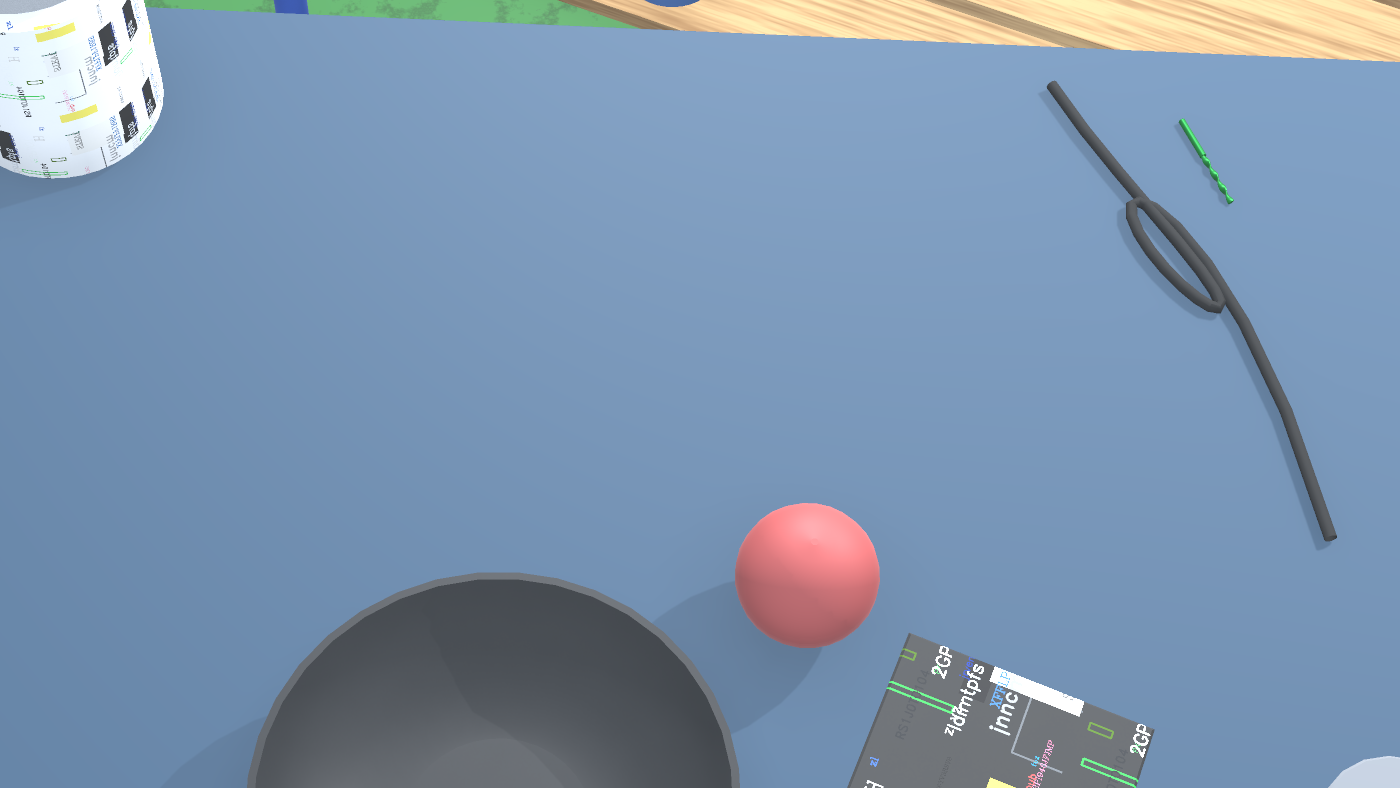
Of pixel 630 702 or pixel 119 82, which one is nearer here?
pixel 630 702

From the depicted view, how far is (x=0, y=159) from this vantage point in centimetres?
96.1

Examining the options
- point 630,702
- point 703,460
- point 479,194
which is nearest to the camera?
point 630,702

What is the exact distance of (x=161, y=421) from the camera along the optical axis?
2.987 feet

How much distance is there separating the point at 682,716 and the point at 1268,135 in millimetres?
416

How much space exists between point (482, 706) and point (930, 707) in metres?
0.26

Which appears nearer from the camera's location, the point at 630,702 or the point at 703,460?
the point at 630,702

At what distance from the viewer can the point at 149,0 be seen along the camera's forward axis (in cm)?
194.2

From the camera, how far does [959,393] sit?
94.1cm

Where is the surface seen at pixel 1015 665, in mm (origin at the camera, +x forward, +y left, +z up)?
(876, -126, -109)

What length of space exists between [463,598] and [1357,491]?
0.38 metres

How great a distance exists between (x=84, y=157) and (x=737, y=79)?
29.8 centimetres

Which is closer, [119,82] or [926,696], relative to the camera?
[926,696]

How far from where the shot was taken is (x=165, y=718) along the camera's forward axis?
33.15 inches

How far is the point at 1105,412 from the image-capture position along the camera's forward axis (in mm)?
941

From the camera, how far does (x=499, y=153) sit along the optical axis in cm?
99.4

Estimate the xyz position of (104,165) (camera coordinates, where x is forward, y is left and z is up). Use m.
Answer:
(0.967, 0.263, 0.101)

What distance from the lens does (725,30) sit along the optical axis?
6.377 ft

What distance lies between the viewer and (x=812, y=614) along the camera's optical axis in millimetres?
834

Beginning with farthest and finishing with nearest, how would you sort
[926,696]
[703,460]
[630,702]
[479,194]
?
[479,194]
[703,460]
[630,702]
[926,696]

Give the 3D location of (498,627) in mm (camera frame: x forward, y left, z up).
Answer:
(846, 78, -90)

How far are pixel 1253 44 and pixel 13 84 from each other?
1141 mm

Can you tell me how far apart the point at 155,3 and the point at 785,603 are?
1.29 metres
